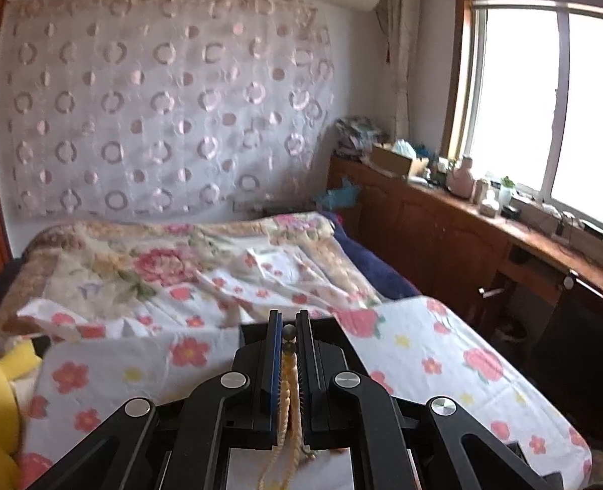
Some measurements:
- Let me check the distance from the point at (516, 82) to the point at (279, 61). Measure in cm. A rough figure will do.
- 159 centimetres
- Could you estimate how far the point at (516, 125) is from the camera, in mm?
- 1488 millimetres
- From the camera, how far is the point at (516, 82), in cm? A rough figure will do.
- 140 centimetres
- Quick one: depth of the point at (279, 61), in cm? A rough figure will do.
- 184 centimetres
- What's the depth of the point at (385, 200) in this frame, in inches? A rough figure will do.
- 74 inches
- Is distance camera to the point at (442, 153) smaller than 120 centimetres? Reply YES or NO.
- NO
